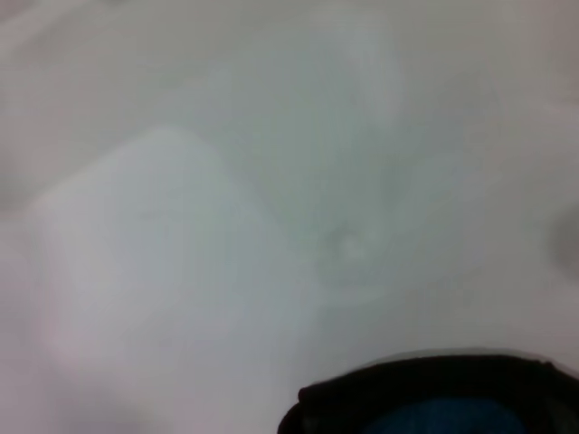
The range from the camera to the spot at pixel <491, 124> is 21.5 centimeters.
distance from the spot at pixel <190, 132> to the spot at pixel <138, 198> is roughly 3.6 centimeters
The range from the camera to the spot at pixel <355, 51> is 22.7 centimeters.
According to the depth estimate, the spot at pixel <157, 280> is 23.4 centimeters from the camera.
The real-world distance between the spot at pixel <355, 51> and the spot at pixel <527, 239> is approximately 10.1 centimeters.
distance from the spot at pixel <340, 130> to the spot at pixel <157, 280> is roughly 10.0 centimeters
